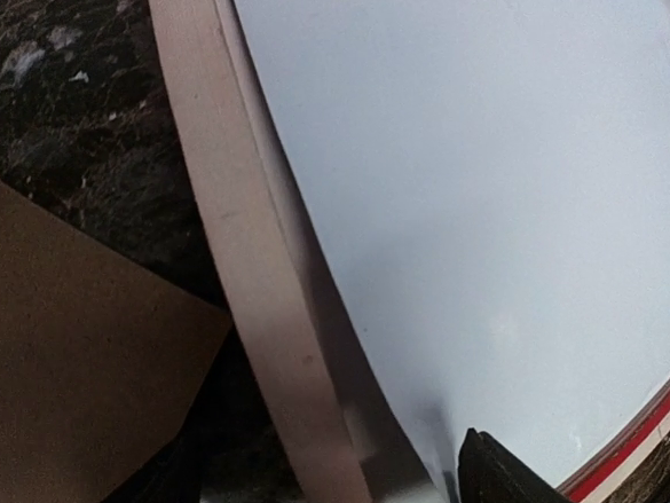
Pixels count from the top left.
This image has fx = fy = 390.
From the camera, how far is the surface at (143, 193)?
9.0cm
From the camera, how far is the surface at (336, 155)?
10.4cm
From the camera, how far is the surface at (329, 173)?
10.3cm
From the camera, how far is the surface at (149, 454)?
8.8cm
From the camera, how far is the surface at (235, 170)?
7.8cm
